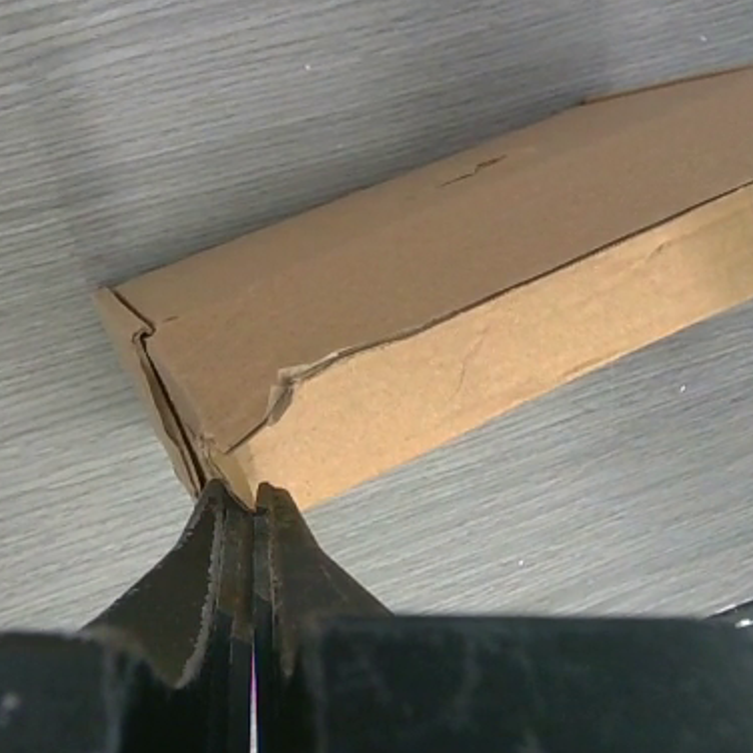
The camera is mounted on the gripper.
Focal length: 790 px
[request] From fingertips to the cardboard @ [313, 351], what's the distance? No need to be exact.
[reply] 33 mm.
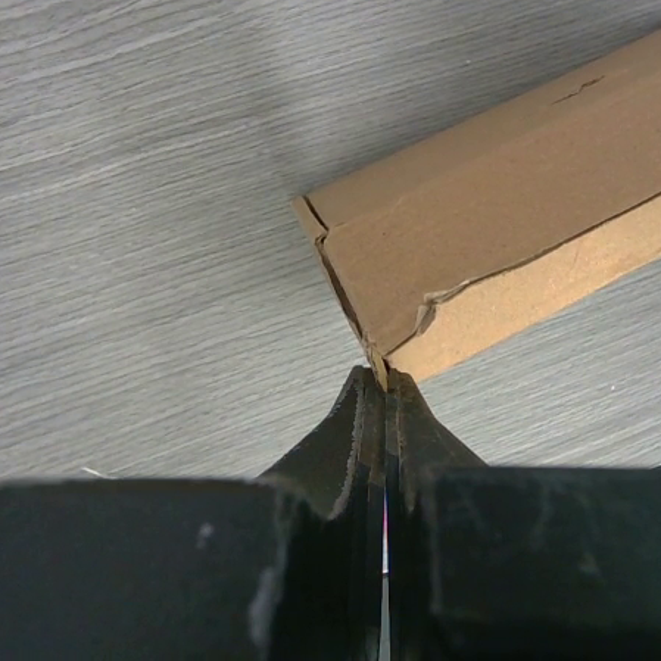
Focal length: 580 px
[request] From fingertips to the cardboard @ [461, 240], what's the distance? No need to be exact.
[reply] 41 mm.
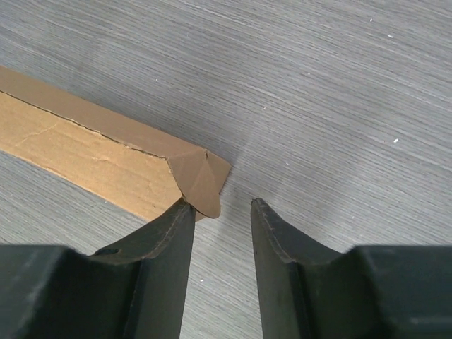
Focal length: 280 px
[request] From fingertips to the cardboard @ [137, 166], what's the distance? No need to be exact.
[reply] 48 mm.
